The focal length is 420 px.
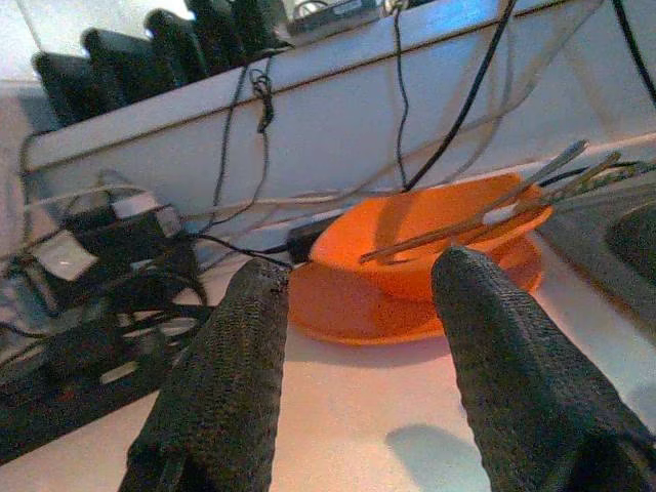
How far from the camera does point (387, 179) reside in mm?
499

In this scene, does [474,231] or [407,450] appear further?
[474,231]

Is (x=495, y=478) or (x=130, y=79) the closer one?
(x=495, y=478)

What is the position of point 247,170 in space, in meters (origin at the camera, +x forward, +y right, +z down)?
(0.528, -0.110, -0.096)

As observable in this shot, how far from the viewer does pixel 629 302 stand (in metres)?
0.261

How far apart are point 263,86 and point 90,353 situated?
314 millimetres

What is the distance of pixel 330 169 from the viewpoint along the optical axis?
509 millimetres

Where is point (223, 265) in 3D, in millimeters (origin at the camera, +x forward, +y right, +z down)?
(545, -145, 26)

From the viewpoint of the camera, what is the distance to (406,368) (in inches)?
10.24

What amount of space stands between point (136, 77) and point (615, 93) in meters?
0.594

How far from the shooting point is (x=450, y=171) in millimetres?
498

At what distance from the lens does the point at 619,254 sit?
34.0 cm

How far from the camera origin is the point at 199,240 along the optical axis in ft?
1.814

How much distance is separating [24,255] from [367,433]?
48.0 centimetres

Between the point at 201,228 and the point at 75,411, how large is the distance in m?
0.297

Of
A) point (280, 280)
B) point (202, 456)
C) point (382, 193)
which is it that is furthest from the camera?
point (382, 193)

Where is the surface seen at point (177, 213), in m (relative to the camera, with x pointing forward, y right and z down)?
(0.554, -0.210, -0.044)

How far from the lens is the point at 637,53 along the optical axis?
0.364 meters

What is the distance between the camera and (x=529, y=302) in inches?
2.82

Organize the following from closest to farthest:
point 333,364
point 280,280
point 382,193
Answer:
point 280,280 → point 333,364 → point 382,193

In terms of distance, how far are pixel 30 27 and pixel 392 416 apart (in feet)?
2.563

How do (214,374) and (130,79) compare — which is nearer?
(214,374)

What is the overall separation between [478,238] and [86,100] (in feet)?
1.892
